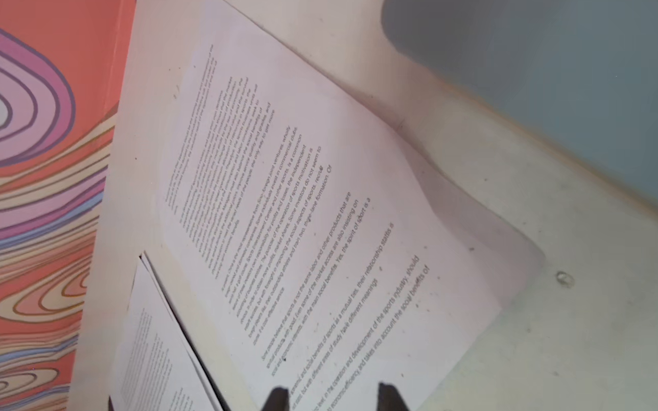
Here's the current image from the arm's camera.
Question: closest to cam between point 208,180 and point 584,267? Answer in JSON.
Answer: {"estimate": "point 584,267"}

Question: Is point 139,322 set back farther from the camera than point 522,272? Answer in JSON.
Answer: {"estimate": true}

Question: Length of the straight line joining point 139,322 and point 208,180, in centimetres? Answer in JSON.
Answer: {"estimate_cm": 21.4}

Question: At what distance from the camera does point 375,51 appear, in centimetres? Answer in JSON.
Answer: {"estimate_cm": 17.8}

Question: How far off is point 584,267 from point 366,392, in centimetres? Answer in JSON.
Answer: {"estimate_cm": 12.1}

Question: Find the distance between point 450,223 and the camera. (Unit: centimetres) Answer in JSON.
Answer: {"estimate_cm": 15.3}

Question: If you measured straight from point 375,51 to point 450,223 with a ruler, what would you get, in centimetres? Answer in JSON.
Answer: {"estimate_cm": 9.1}

